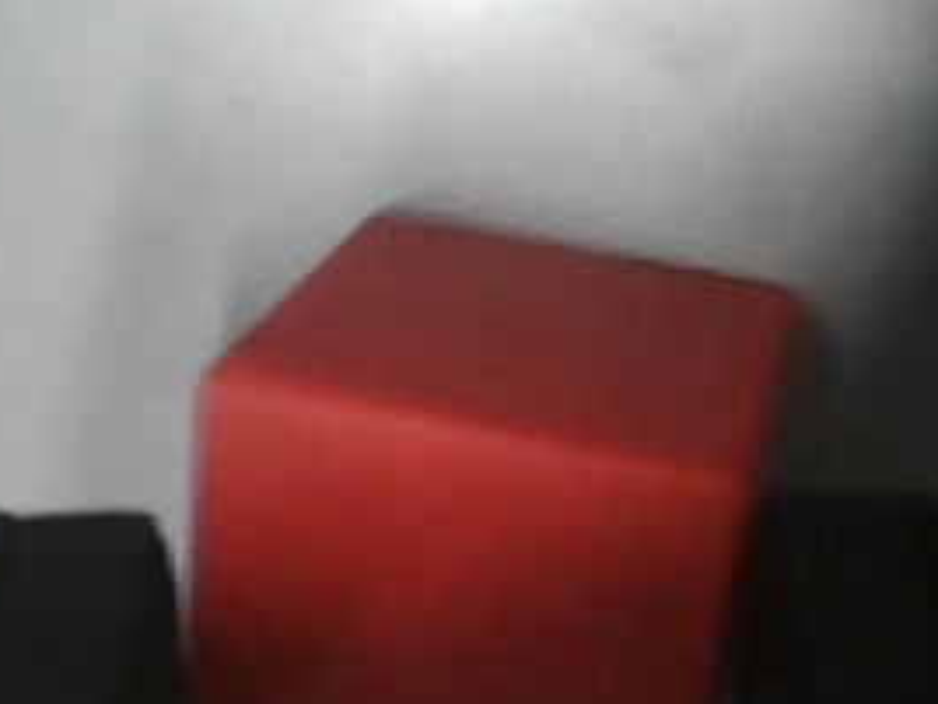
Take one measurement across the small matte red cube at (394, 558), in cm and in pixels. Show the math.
Physical size ≈ 3.4 cm
Edge pixels: (198, 520), (727, 623)
Size in the image = √((727 - 198)² + (623 - 520)²) = 539 px
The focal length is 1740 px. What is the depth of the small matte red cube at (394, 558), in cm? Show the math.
Distance = focal length · physical size / size in the image = 1740 · 3.4 / 539 = 11.0 cm
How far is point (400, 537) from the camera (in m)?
0.109
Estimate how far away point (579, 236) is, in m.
0.133
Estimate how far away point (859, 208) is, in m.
0.126
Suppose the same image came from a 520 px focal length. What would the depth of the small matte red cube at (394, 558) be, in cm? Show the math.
Distance = focal length · physical size / size in the image = 520 · 3.4 / 539 = 3.3 cm
